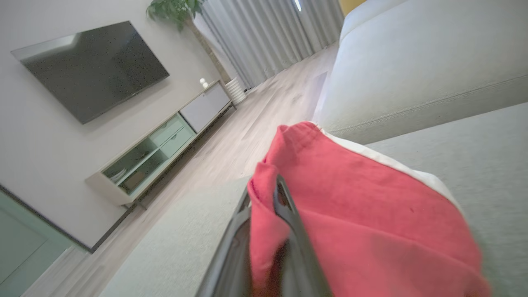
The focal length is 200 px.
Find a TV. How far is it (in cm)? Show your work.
Pixel: (96, 66)
Edges: (73, 34), (114, 106)
Size in pixels = √((114 - 73)² + (106 - 34)²) = 83 px
Physical size ≈ 74.1 cm
Depth = focal length × physical size / size in pixels = 200 × 74.1 / 83 = 178.6 cm
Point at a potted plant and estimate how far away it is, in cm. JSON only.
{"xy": [176, 11], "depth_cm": 267.1}
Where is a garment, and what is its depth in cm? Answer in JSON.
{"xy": [409, 232], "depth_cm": 12.8}
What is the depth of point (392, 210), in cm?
13.8
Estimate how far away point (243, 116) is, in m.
2.469
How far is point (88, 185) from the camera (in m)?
1.771
